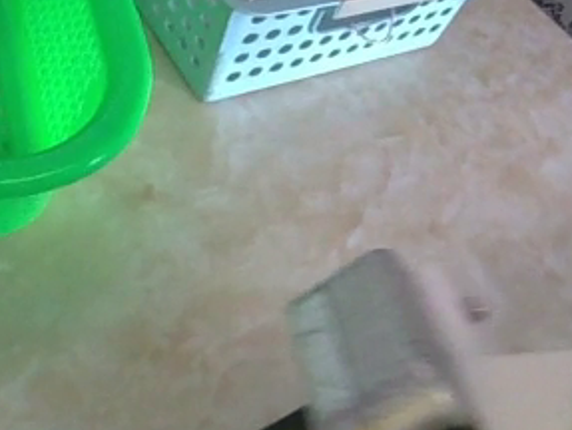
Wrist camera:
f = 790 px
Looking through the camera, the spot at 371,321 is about 138 mm away.
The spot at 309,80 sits 495 mm from the camera.
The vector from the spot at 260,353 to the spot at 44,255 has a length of 112 mm.
